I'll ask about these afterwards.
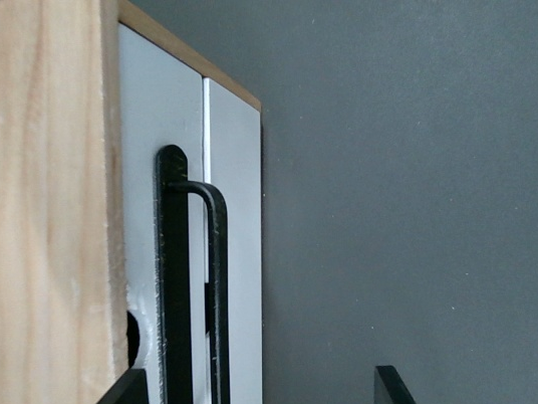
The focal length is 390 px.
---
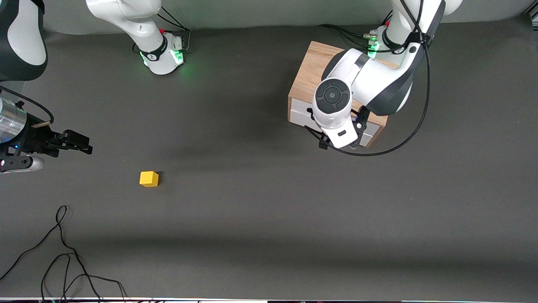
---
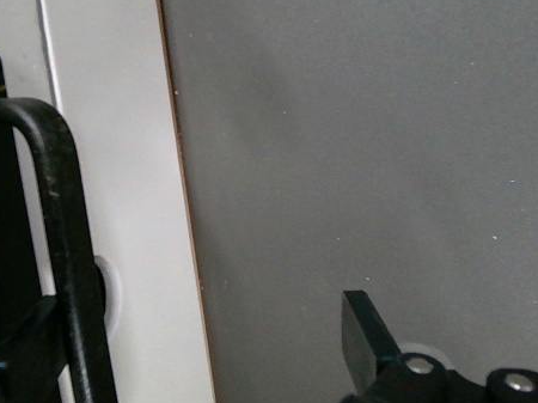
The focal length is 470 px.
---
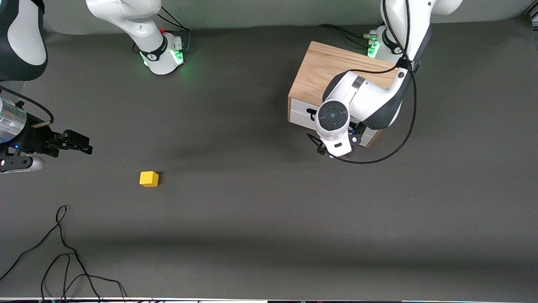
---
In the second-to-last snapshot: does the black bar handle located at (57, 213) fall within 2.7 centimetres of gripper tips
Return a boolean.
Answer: False
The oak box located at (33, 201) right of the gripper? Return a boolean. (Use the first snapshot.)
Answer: False
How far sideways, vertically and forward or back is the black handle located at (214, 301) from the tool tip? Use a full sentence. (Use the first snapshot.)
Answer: Travel 3.2 centimetres to the left, 2.4 centimetres up and 6.4 centimetres forward.
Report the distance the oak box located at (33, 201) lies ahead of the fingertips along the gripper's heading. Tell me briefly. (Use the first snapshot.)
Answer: 3.3 centimetres or so.
